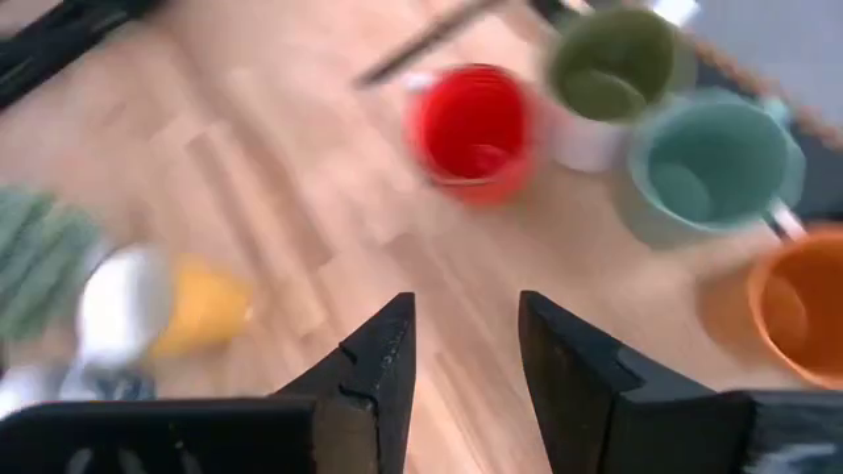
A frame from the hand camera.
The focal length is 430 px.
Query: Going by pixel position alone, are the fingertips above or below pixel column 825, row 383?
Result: above
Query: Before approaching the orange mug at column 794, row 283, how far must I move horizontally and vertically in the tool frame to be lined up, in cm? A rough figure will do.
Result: right: 25 cm, down: 8 cm
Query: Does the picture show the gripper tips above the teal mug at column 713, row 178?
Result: no
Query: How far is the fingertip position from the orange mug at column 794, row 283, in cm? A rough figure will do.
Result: ~32 cm
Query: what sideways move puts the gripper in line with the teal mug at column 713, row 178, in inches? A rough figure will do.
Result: right: 8 in
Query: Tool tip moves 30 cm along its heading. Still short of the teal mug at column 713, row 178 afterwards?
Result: no
